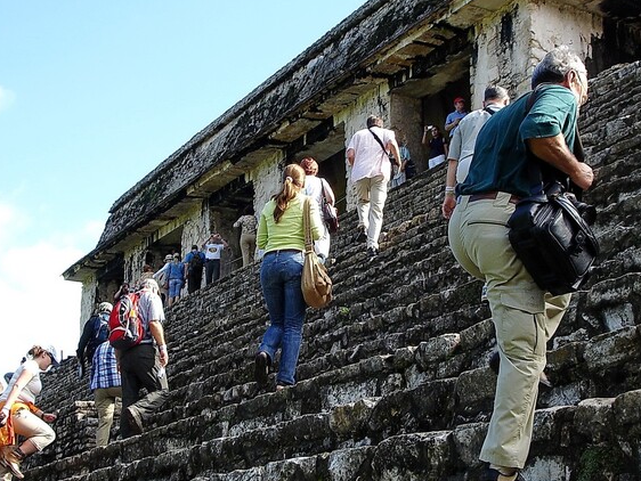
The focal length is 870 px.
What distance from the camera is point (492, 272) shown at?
3.09 m

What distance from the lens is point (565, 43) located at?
40.0 feet

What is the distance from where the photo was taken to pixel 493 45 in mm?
12532

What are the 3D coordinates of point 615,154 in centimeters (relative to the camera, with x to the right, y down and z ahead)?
(219, -64, 644)

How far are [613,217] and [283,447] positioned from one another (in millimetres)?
2425

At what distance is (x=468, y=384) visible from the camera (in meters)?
3.65

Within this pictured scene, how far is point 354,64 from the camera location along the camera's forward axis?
14380mm

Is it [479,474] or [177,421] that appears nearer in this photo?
[479,474]

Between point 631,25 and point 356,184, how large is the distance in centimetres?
595

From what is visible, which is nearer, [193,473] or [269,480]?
[269,480]

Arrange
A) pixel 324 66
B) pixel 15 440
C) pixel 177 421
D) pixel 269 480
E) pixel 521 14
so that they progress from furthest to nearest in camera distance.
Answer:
pixel 324 66, pixel 521 14, pixel 15 440, pixel 177 421, pixel 269 480

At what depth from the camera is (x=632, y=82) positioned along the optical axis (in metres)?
8.60

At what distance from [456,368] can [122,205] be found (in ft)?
69.6

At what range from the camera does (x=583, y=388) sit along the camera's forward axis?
11.0ft

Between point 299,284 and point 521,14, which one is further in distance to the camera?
point 521,14

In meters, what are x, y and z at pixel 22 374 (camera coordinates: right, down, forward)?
(-2.72, 1.23, 7.94)

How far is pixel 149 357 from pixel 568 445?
505 centimetres

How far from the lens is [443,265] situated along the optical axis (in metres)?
6.71

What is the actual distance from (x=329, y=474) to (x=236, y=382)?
3477 millimetres

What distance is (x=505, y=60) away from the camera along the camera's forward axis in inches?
481

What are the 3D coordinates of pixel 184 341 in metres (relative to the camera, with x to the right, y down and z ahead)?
(-1.78, 1.32, 11.31)

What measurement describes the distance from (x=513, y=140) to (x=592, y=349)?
874 millimetres

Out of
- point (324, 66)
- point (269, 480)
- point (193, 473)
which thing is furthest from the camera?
point (324, 66)
